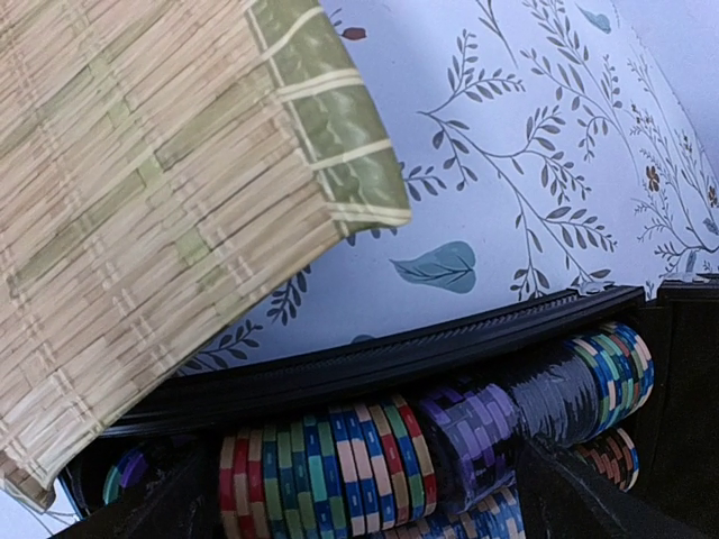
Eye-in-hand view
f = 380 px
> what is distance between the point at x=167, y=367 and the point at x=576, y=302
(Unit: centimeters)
12.5 centimeters
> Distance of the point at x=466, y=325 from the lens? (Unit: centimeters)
12.5 centimeters
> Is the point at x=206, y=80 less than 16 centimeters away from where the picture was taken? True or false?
true
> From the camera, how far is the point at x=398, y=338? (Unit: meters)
0.121 meters
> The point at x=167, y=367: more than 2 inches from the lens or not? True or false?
true
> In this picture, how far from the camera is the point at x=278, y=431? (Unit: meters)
0.090 meters
